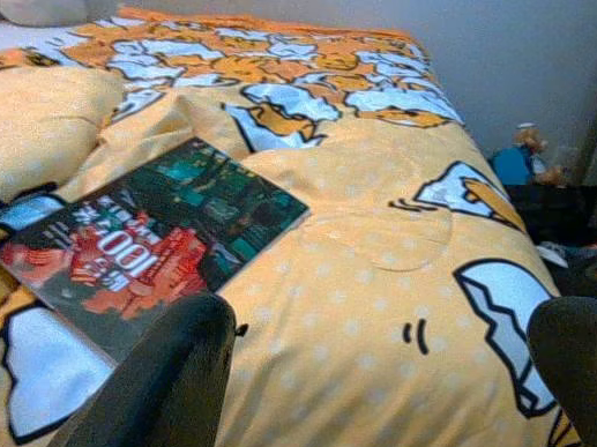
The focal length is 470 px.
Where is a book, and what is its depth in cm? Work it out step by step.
Pixel: (171, 230)
Edges: (53, 307), (242, 167)
Apparent span = √((242 - 53)² + (307 - 167)²) = 235 px
Real span ≈ 19.5 cm
Depth = focal length × real span / apparent span = 470 × 19.5 / 235 = 39.0 cm
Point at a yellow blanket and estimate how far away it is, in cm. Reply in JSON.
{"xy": [394, 424], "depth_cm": 31.8}
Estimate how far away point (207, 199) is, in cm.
40.3
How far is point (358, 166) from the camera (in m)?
0.493
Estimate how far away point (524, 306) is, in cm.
35.6
